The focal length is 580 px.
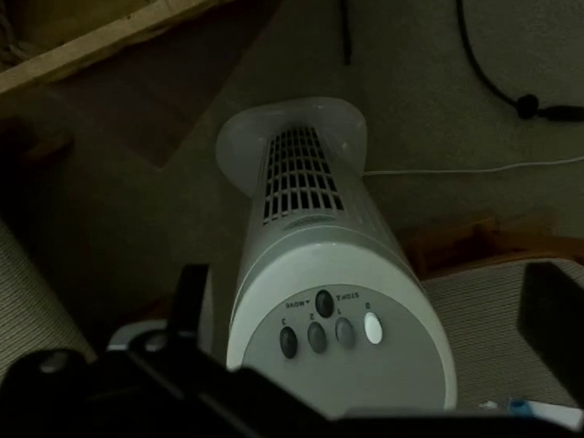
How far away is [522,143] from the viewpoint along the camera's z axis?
1.06 meters

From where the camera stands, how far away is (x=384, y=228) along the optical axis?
0.45 m

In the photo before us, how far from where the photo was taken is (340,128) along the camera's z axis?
3.339ft

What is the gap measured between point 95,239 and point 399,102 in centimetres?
62.4

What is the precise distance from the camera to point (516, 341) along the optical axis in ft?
2.50

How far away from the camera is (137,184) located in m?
1.06

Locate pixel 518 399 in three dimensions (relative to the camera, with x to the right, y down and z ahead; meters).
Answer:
(0.294, 0.236, 0.777)

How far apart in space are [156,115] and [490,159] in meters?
0.76

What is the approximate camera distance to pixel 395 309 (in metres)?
0.36

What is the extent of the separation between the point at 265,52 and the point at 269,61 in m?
0.02

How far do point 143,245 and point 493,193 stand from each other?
0.67 metres

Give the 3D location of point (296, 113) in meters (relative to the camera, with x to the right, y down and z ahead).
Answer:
(0.007, -0.185, 1.013)

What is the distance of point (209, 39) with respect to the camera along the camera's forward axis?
455 mm

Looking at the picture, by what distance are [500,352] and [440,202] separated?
38.0 cm

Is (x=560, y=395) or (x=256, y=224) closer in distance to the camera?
(x=256, y=224)

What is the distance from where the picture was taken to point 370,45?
3.279 ft

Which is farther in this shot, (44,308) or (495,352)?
(495,352)

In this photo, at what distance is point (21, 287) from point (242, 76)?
535 millimetres

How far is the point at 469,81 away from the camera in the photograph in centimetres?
102.3

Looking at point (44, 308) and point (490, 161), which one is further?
point (490, 161)

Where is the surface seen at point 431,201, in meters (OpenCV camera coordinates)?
(0.257, -0.033, 1.089)

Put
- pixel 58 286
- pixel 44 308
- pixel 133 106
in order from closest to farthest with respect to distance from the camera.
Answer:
1. pixel 133 106
2. pixel 44 308
3. pixel 58 286

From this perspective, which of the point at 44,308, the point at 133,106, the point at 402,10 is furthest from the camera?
the point at 402,10
